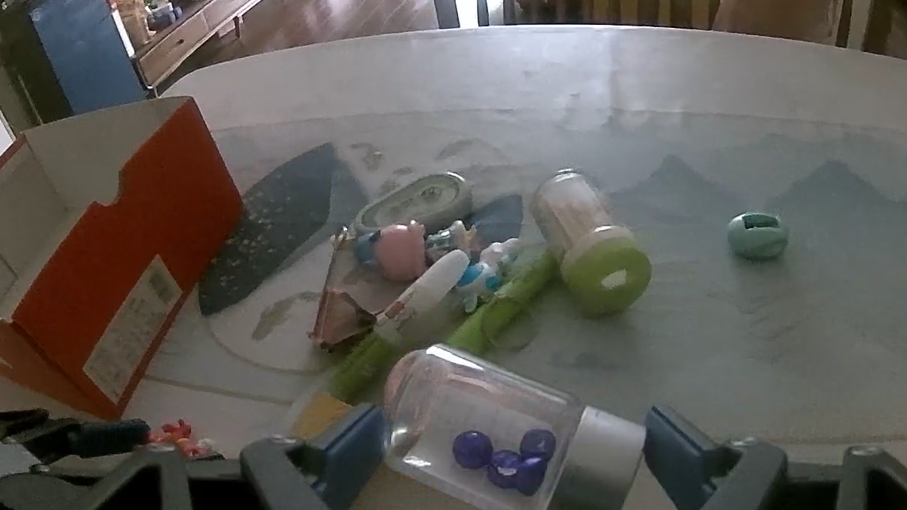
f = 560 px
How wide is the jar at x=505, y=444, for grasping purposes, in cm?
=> 3.5 centimeters
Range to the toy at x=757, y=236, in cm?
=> 31.7 centimeters
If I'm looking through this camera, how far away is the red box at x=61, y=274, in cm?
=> 24.2 centimeters
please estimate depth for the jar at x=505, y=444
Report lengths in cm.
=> 13.5 centimeters
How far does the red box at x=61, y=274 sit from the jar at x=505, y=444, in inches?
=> 11.1 inches
